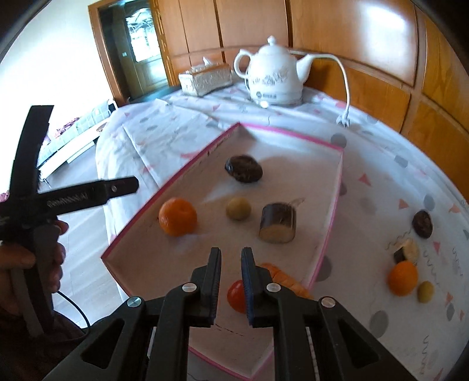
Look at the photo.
In image coordinates where y increases downward, which object has the smaller y value: the round orange at 177,217 or the red round fruit at 236,295?
(a) the red round fruit
(b) the round orange
Answer:
(b) the round orange
If a hook dragged the flat box at 325,233 horizontally until it reached the nearer side edge of the picture, would it move right or left?
(a) right
(b) left
Answer:
(a) right
